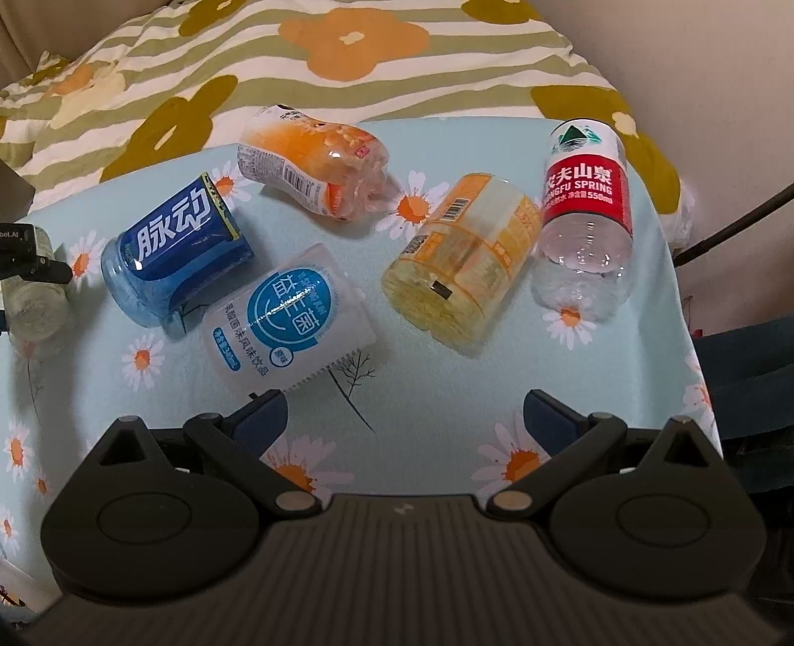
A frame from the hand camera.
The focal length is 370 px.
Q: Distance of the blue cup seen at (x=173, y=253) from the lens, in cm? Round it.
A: 17 cm.
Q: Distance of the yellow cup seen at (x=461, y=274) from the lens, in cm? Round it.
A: 17 cm.
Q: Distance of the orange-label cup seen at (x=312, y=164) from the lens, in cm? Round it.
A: 19 cm.
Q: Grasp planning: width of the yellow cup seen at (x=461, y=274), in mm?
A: 56 mm.
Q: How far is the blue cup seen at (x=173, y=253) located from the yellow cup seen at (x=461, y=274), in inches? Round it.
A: 6 in.
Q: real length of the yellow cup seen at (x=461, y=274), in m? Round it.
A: 0.09 m.
